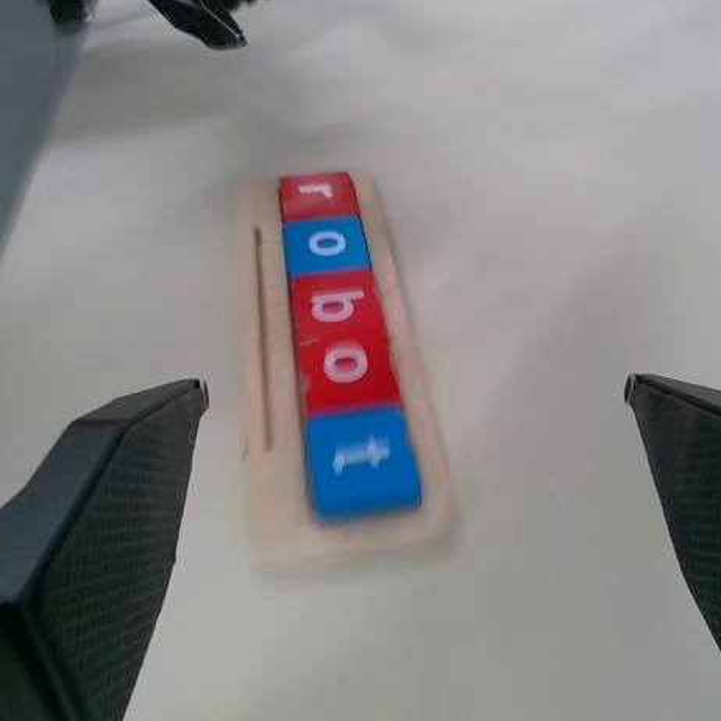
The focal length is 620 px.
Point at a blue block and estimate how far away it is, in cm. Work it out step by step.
Location: (359, 454)
Edge pixels: (310, 471), (413, 456)
Size in the image = sqrt((413 - 310)**2 + (471 - 456)**2) = 104 px
Real size ~ 3.3 cm
Distance = focal length * real size / size in the image = 620 * 3.3 / 104 = 19.7 cm
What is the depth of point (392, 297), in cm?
23.5
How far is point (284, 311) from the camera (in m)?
0.23
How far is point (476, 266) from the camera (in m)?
0.25
